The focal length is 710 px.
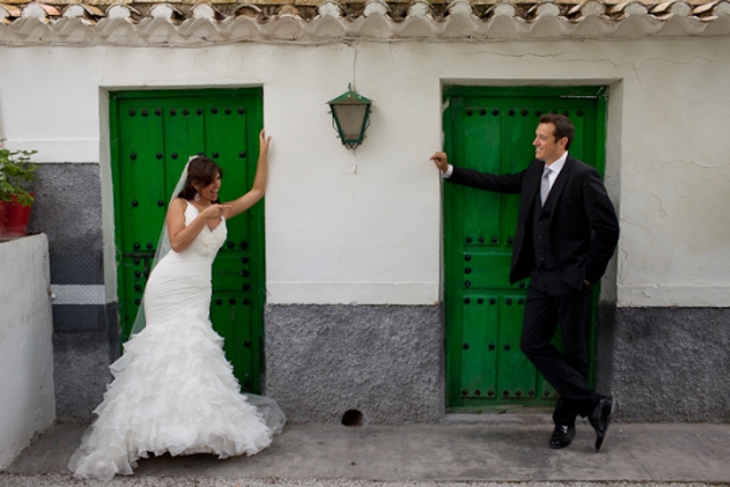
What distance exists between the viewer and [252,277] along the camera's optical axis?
4.90 metres

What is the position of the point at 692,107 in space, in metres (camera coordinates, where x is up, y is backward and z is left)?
(0.86, -4.59, -2.08)

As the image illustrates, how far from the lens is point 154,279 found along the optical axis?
4.18 meters

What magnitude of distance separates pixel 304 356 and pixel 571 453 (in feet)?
5.80

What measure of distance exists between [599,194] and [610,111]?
2.98 ft

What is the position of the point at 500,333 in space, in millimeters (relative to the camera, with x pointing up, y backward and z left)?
(-618, -4916, -932)

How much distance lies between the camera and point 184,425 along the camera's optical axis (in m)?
3.96

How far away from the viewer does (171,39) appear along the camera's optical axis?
177 inches

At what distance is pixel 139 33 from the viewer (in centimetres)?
442

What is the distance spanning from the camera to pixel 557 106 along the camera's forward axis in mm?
4759

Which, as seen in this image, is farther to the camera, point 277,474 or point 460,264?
point 460,264

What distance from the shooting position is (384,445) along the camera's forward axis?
4431mm

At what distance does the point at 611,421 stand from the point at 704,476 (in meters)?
0.87

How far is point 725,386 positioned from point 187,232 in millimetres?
3623

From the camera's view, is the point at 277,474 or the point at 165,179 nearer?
the point at 277,474

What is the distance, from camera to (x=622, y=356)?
4724 millimetres

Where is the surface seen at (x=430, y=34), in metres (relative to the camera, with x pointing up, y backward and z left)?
(1.30, -4.46, -0.41)

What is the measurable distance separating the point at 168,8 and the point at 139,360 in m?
2.08

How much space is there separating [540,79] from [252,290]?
2352 mm

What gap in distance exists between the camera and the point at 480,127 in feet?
15.6
